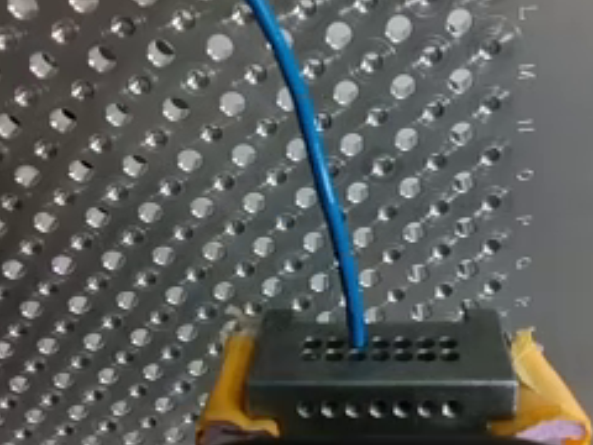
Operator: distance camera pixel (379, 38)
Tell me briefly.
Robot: The distance from the camera to pixel (379, 38) is 25.0 centimetres.
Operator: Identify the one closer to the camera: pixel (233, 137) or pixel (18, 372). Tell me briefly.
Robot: Pixel (233, 137) and pixel (18, 372) differ in depth, and the closer of them is pixel (233, 137).
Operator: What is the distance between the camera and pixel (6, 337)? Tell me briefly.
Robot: From the viewpoint of this photo, pixel (6, 337) is 32.8 centimetres away.
